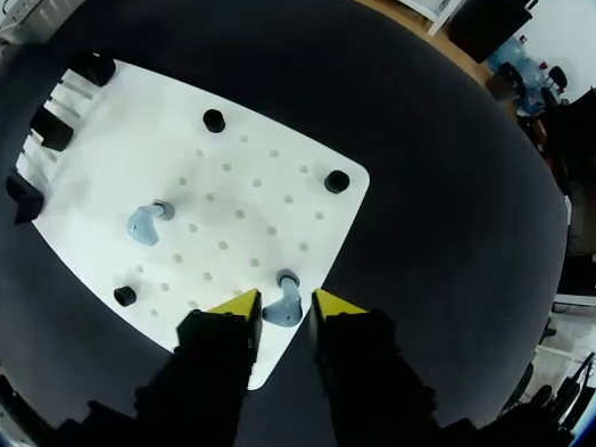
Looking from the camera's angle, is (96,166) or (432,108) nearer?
(96,166)

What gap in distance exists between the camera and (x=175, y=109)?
0.434 ft

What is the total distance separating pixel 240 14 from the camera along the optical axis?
146 millimetres

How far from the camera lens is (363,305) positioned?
143mm

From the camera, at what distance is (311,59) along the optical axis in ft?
0.490

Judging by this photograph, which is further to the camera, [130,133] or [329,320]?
[130,133]

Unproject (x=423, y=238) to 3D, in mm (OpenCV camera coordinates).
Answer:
(86, 11, 150)

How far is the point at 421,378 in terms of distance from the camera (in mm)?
145

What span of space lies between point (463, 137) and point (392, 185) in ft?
0.307

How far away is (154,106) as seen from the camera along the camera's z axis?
0.130m

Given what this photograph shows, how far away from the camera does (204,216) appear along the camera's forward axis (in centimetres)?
13.1

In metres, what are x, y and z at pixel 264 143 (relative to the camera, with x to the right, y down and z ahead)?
(-0.020, -0.048, 0.138)

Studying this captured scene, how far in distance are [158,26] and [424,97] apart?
0.248m

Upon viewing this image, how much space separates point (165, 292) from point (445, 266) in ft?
0.619

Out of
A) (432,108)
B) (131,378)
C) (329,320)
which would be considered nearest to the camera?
(329,320)

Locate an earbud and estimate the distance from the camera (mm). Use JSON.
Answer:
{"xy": [284, 308], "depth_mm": 97}

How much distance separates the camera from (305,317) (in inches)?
5.44

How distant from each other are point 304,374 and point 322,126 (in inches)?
6.41
